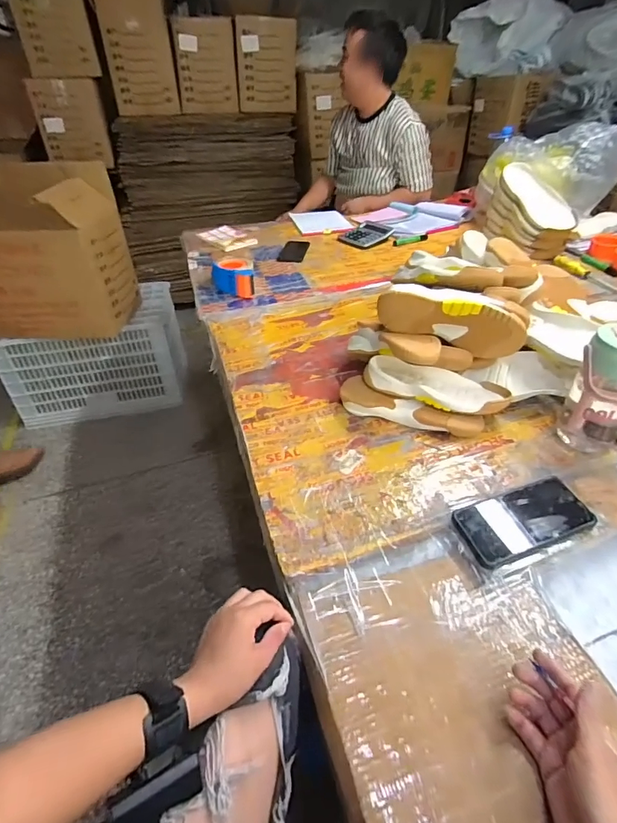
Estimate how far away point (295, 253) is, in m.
1.375
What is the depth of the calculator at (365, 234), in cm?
143.5
